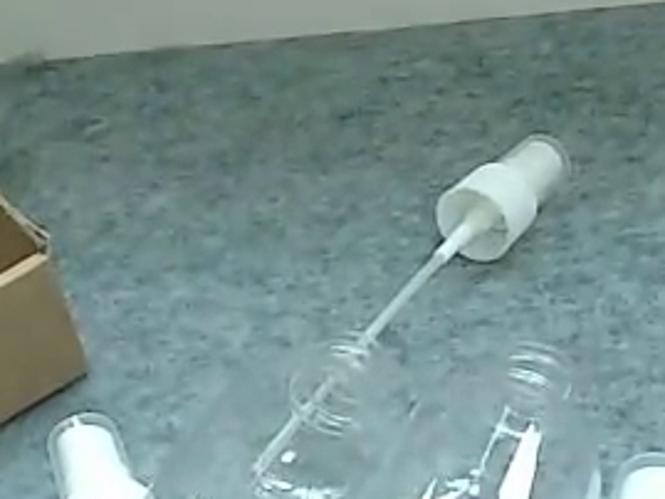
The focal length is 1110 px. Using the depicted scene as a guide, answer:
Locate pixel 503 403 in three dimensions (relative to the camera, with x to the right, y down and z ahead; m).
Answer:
(0.040, 0.037, 0.270)

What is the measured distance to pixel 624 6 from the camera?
420mm

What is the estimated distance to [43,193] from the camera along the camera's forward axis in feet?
1.272

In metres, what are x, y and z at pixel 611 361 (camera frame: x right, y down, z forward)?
(0.067, 0.027, 0.276)

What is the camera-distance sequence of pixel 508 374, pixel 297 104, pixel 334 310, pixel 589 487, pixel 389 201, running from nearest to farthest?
1. pixel 589 487
2. pixel 508 374
3. pixel 334 310
4. pixel 389 201
5. pixel 297 104

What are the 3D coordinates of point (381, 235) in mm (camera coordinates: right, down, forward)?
(14, -4, 334)

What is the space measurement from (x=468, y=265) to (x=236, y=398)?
7.7cm

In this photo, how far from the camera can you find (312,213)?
0.349m

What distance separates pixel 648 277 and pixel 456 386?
0.061 m

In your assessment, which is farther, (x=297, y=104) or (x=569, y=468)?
(x=297, y=104)

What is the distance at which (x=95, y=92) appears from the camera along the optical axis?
44.5 centimetres

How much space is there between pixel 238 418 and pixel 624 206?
12.7 cm

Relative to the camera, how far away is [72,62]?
18.61 inches

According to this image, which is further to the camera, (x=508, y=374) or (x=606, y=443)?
(x=508, y=374)

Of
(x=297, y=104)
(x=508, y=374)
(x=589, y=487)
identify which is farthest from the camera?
(x=297, y=104)

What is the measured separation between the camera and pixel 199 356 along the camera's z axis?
301 mm

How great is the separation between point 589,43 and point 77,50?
20.9 centimetres

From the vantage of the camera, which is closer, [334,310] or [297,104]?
[334,310]

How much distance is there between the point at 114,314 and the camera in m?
0.322

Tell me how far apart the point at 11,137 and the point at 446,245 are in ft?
0.670

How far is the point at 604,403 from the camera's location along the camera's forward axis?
26.6cm

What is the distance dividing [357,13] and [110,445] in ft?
0.789

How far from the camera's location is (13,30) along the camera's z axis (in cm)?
47.5
